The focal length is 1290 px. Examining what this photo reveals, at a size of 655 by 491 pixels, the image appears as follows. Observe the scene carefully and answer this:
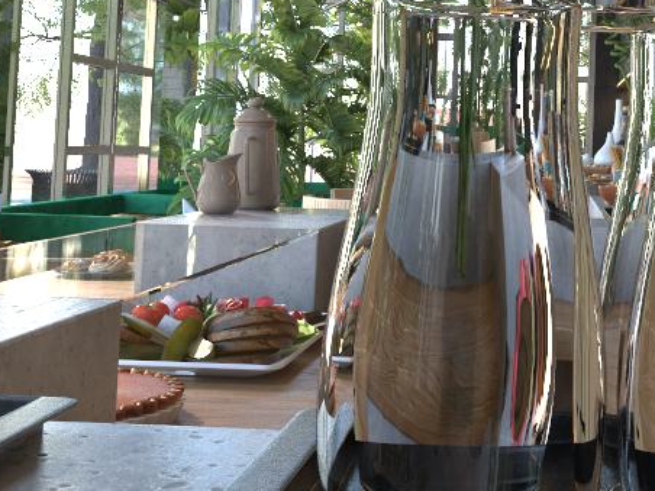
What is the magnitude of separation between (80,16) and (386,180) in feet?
33.2

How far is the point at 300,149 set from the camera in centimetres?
1111

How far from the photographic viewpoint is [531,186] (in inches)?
17.2

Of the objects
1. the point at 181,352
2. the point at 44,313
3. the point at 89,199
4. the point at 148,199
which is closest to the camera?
the point at 44,313

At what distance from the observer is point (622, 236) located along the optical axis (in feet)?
1.78

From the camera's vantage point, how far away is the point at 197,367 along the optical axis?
166 cm

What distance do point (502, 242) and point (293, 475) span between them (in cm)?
16

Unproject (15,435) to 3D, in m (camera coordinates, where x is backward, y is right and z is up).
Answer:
(-0.62, -0.14, -0.08)

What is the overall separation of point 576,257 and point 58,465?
0.98 ft

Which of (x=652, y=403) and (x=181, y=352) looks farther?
(x=181, y=352)

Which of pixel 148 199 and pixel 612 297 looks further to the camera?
pixel 148 199

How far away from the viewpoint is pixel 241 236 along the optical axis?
6.64 feet

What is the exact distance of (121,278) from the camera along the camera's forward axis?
1.42 meters

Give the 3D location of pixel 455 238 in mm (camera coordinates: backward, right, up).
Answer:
(-433, 43, 2)

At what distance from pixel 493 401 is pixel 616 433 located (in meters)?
0.13

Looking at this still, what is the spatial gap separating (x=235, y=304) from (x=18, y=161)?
7.75 meters

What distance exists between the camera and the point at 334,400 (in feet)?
1.51

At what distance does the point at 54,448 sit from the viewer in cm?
68

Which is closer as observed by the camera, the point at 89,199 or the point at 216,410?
the point at 216,410

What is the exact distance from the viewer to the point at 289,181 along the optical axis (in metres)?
10.6

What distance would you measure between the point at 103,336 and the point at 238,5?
13842mm

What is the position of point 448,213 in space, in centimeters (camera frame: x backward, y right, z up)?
(-44, 4, 1)

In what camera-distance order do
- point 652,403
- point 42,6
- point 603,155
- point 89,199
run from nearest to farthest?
point 652,403 → point 603,155 → point 42,6 → point 89,199
